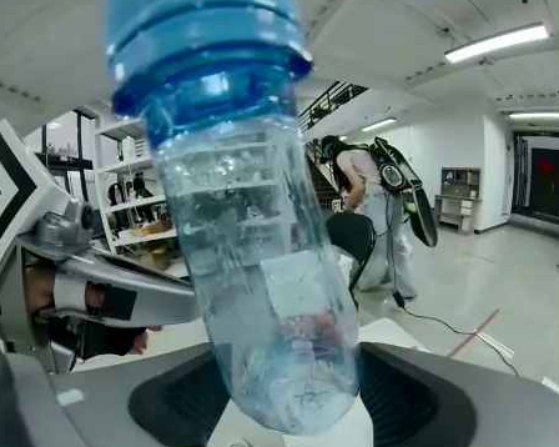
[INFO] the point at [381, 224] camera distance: 1.3 metres
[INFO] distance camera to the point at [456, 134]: 2.8 metres
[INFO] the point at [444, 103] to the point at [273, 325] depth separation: 2.8 metres
